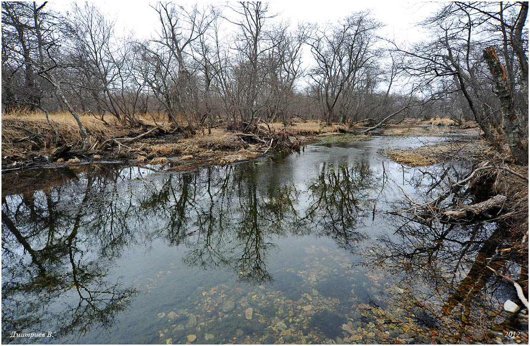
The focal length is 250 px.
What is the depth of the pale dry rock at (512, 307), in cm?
293.8
